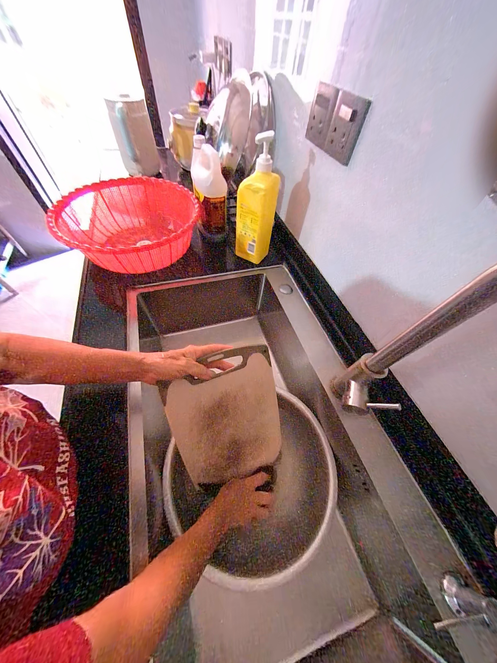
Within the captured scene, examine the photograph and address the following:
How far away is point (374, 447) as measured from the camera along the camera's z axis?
0.408 metres

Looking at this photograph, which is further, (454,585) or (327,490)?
(327,490)

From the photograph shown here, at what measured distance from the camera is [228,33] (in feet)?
3.221

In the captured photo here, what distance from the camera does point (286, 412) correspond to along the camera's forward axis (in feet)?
1.747

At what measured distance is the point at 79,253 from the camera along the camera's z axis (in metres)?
1.822

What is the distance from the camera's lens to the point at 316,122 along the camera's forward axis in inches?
17.97

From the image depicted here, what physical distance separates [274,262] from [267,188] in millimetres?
208

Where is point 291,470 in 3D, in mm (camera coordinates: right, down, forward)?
(96, 312, 480)

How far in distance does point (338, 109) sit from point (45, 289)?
2.254 m

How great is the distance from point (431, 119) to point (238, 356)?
19.29 inches

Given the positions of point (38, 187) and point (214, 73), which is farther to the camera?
point (38, 187)

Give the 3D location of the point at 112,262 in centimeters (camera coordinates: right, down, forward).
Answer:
(-31.8, -16.1, 49.8)

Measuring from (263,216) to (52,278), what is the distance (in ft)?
6.745

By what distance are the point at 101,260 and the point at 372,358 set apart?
0.598 m

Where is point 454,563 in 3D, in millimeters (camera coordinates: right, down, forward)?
(290, 327, 301)

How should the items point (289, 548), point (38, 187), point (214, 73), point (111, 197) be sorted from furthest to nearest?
1. point (38, 187)
2. point (214, 73)
3. point (111, 197)
4. point (289, 548)

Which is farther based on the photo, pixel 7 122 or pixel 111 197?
pixel 7 122

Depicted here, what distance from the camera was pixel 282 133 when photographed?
77.5 cm

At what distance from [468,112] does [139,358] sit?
2.029 feet

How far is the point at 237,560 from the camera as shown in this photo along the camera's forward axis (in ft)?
1.209

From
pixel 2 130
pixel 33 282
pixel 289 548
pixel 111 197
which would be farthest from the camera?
pixel 33 282

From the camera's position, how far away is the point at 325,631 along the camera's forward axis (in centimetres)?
38.6

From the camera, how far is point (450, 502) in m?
0.324
